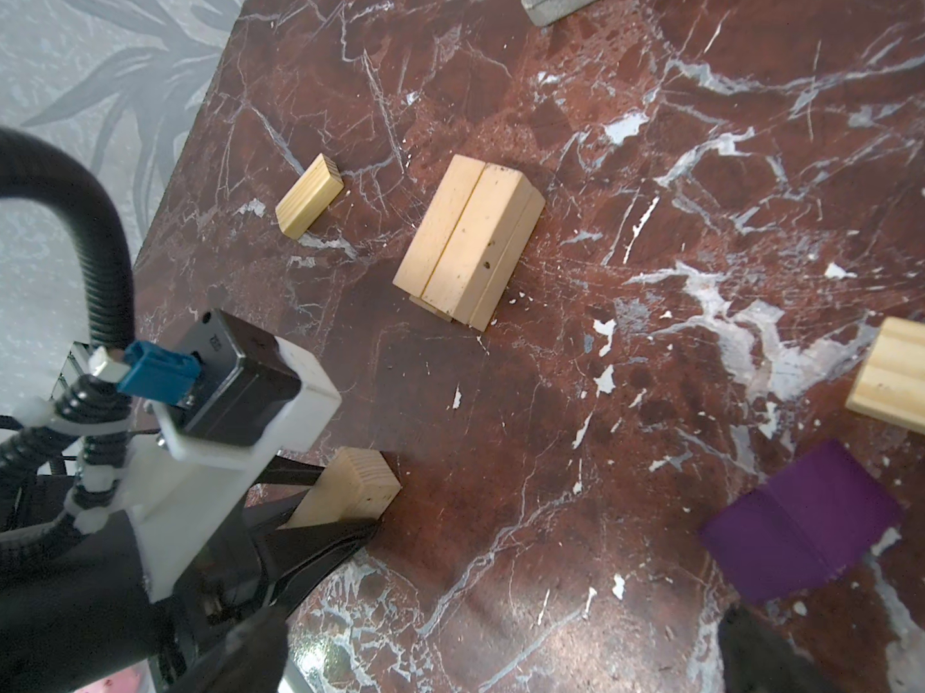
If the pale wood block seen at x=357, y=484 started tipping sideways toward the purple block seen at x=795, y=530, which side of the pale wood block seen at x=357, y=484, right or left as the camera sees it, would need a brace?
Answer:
Right.
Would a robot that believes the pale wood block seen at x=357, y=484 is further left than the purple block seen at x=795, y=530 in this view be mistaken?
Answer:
No.
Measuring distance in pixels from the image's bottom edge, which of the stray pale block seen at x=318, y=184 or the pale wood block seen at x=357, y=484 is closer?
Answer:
The pale wood block.
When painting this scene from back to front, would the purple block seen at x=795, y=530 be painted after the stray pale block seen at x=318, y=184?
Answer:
Yes.
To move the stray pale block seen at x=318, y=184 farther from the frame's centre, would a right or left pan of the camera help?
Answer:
Right.
